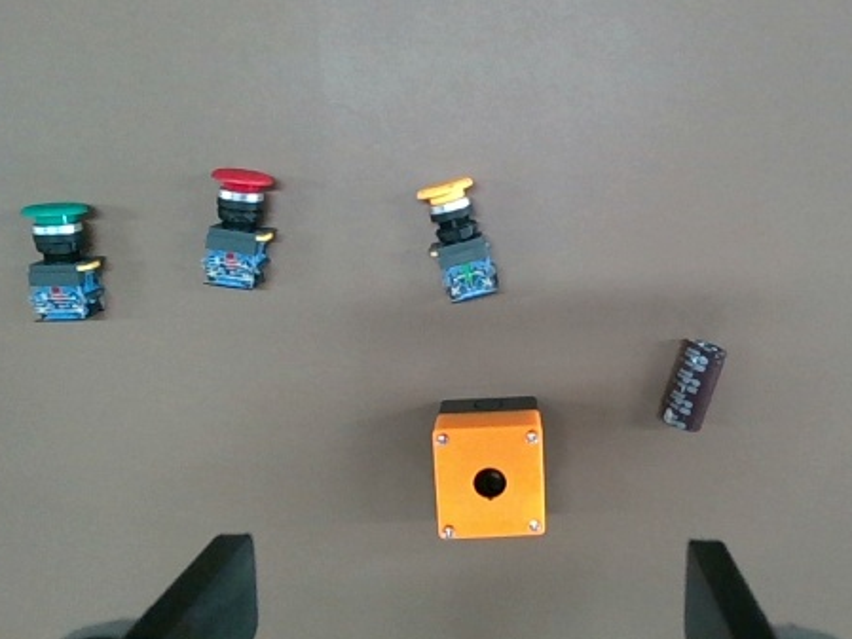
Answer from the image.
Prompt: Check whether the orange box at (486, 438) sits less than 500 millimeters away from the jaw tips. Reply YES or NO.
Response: YES

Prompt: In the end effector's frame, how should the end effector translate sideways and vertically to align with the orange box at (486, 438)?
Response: left by 13 millimeters, then down by 75 millimeters

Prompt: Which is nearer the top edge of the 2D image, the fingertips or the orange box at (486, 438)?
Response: the orange box at (486, 438)

